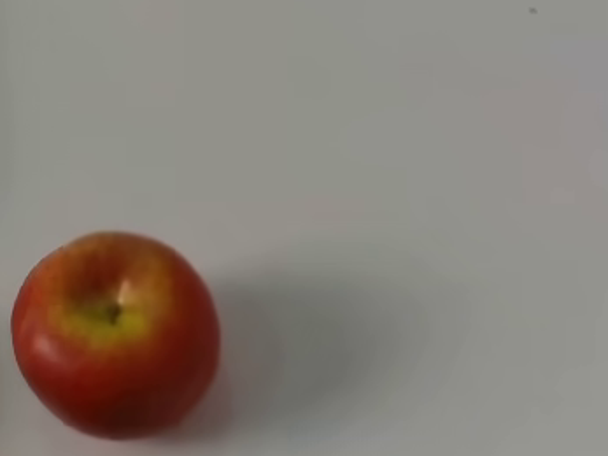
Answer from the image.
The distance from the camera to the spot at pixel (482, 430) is 43.0 centimeters.
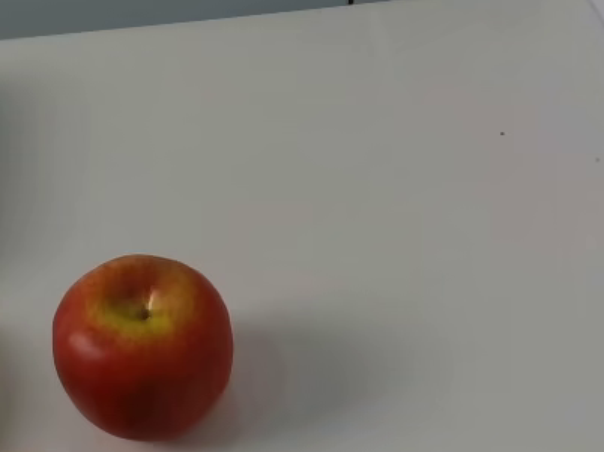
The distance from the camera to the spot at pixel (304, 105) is 59.1 centimeters.
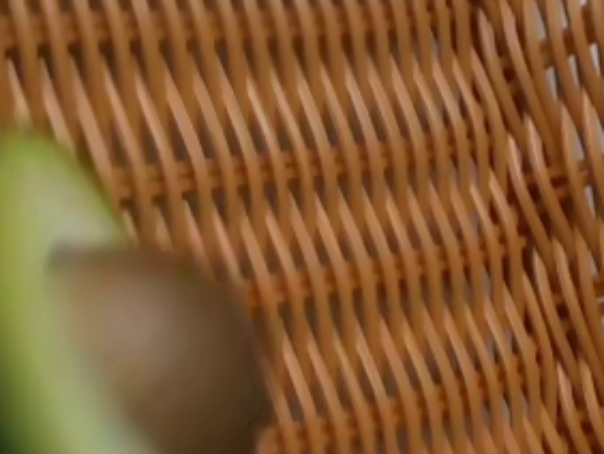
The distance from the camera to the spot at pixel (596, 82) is 24.6 centimeters.
